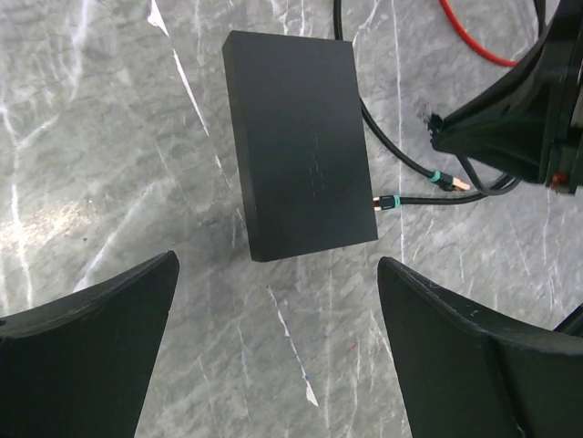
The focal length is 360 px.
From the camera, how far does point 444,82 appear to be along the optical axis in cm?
35.5

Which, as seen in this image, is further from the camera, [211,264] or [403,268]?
[211,264]

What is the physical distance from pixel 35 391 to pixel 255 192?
0.602 ft

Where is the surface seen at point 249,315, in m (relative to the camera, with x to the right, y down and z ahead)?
(-0.030, 0.069, 0.264)

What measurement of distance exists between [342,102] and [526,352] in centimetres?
24.4

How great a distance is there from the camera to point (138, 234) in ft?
0.767

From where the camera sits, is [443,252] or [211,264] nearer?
[211,264]

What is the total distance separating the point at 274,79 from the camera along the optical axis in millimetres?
251

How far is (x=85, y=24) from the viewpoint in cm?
22.4

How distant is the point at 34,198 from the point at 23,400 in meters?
0.183

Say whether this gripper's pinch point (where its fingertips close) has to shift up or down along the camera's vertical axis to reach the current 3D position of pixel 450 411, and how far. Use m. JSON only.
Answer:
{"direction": "down", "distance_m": 0.026}

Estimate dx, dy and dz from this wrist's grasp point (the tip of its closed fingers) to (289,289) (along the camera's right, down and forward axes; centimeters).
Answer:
(0.5, 3.5, 12.8)

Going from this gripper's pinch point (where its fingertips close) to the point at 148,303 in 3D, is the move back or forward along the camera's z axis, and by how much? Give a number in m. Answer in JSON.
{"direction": "back", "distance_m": 0.028}

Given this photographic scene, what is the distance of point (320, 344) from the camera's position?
0.944 ft

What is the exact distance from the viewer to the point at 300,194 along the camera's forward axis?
0.840 ft

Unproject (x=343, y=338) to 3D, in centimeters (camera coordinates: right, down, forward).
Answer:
(4.5, 9.7, 29.7)

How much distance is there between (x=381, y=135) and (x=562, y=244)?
0.980ft

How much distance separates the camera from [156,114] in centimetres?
24.0

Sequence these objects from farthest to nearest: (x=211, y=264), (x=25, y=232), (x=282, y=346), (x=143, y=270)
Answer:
(x=282, y=346), (x=211, y=264), (x=25, y=232), (x=143, y=270)

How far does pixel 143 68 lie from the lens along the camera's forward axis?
0.780 feet

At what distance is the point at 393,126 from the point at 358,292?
0.154m

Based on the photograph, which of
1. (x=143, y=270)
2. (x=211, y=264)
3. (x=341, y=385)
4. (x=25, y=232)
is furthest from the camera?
(x=341, y=385)

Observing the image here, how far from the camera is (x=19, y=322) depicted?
0.078 metres

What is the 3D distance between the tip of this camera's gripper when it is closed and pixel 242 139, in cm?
12.5

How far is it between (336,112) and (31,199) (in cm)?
21.0

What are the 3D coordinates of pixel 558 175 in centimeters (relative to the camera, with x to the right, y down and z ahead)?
(16.2, -2.7, 21.2)

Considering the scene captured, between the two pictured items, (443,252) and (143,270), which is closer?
(143,270)
